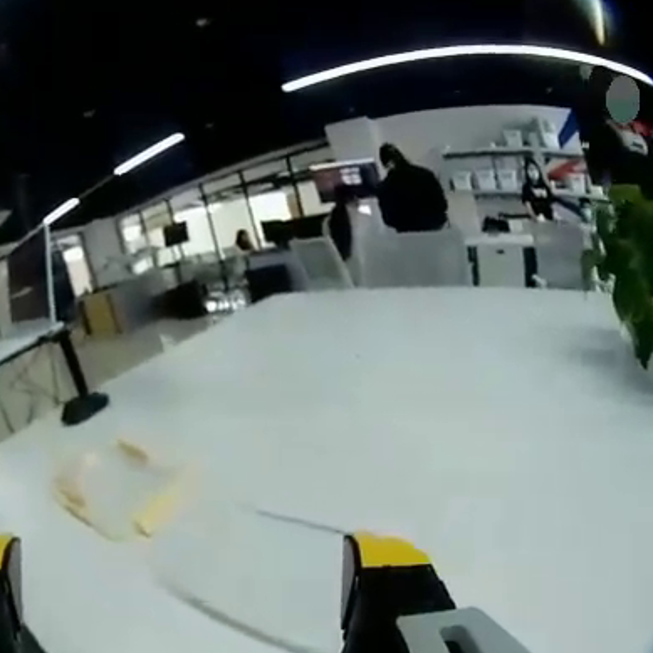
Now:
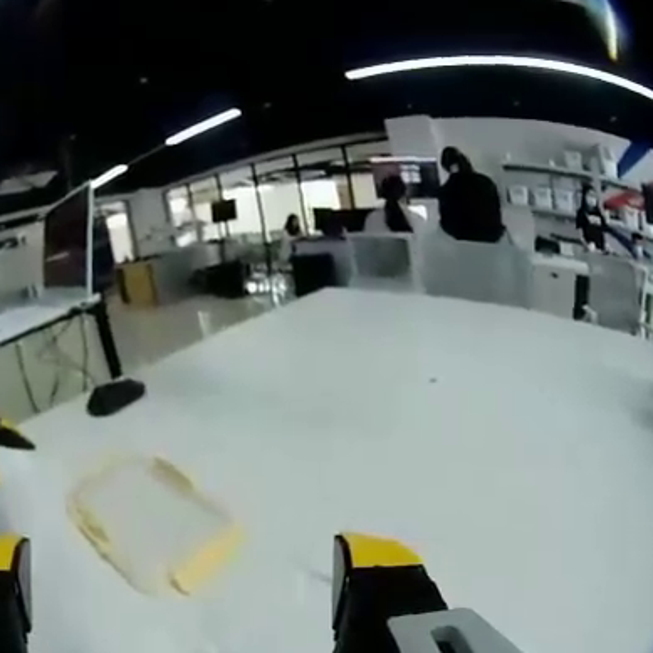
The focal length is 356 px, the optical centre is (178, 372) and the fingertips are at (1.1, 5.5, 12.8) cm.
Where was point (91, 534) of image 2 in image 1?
[71, 505]
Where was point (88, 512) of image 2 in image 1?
[68, 492]
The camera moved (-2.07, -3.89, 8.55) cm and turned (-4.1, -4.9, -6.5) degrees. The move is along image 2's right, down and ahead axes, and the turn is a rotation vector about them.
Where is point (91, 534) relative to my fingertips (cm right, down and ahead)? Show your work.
Match in image 1: (71, 505)
Lens distortion: significant, but it mostly cancels in the depth
Without the rotation = (71, 505) rotated by (4.1, 4.9, 6.5) degrees = (93, 463)
Parallax in y = 463 − 534 = -71 px
Pixels from centre = 463 − 372 = 91 px
Depth = (focal length × move down − pixels from centre × move ahead) / parallax = (356 × (-3.89) − 91 × 8.55) / (-71) = (-1384.84 − 778.05) / (-71) = -2162.89 / (-71) = 30.5 cm
Right of the camera ≈ -8.2 cm
Down from the camera ≈ 15.4 cm
From the fingertips = (right, down, depth) − fingertips = (-8.2, 15.4, 30.5) − (1.1, 5.5, 12.8) = (-9.3, 9.9, 17.7) cm
Between the fingers? no
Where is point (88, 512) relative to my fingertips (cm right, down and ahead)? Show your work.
Match in image 1: (68, 492)
Lens distortion: significant, but it mostly cancels in the depth
Without the rotation = (68, 492) rotated by (4.1, 4.9, 6.5) degrees = (92, 451)
Parallax in y = 451 − 512 = -61 px
Pixels from centre = 451 − 372 = 79 px
Depth = (focal length × move down − pixels from centre × move ahead) / parallax = (356 × (-3.89) − 79 × 8.55) / (-61) = (-1384.84 − 675.45) / (-61) = -2060.29 / (-61) = 33.8 cm
Right of the camera ≈ -9.3 cm
Down from the camera ≈ 14.5 cm
From the fingertips = (right, down, depth) − fingertips = (-9.3, 14.5, 33.8) − (1.1, 5.5, 12.8) = (-10.4, 9.0, 21.0) cm
Between the fingers? no
